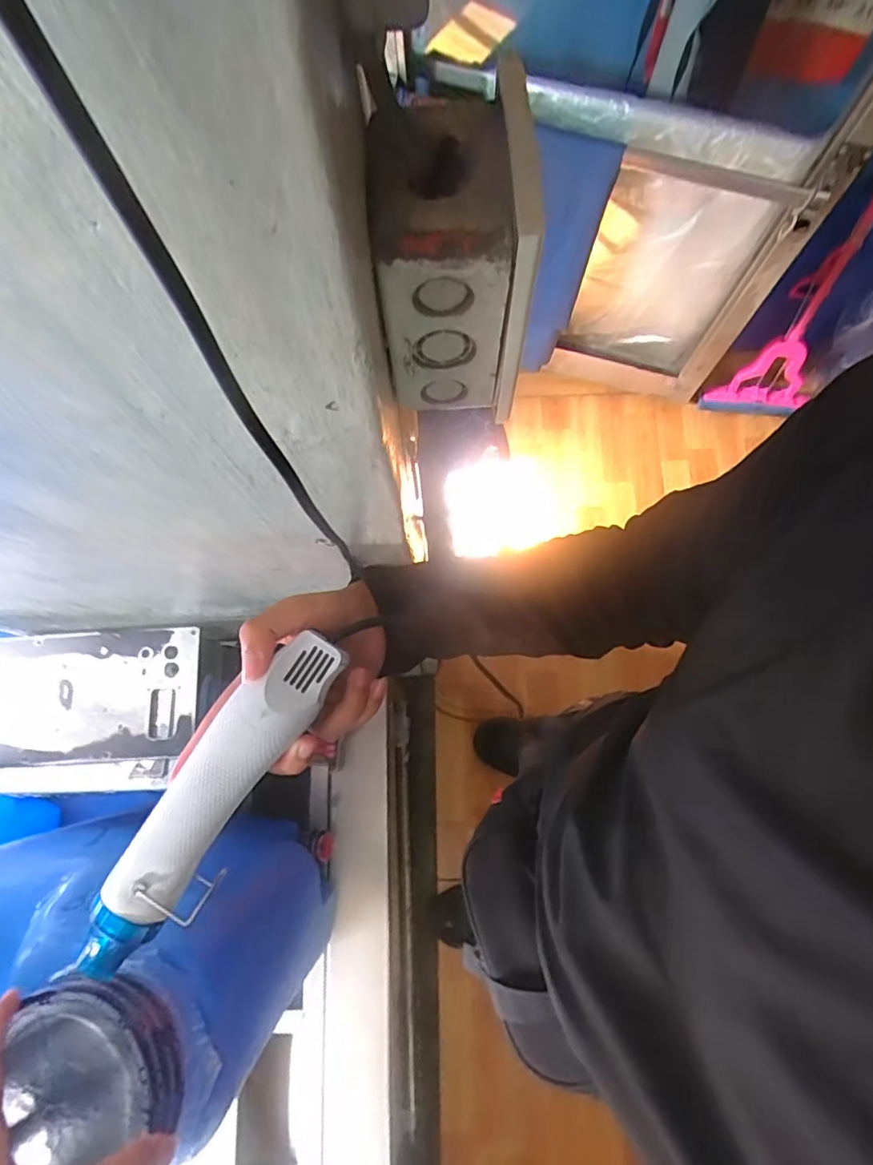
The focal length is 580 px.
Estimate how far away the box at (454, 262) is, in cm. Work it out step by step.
Edge pixels: (513, 57), (411, 409)
True span ≈ 14.7 cm
Apparent span = √((513 − 411)² + (409 − 57)²) = 366 px
Depth = focal length × true span / apparent span = 580 × 14.7 / 366 = 23.3 cm
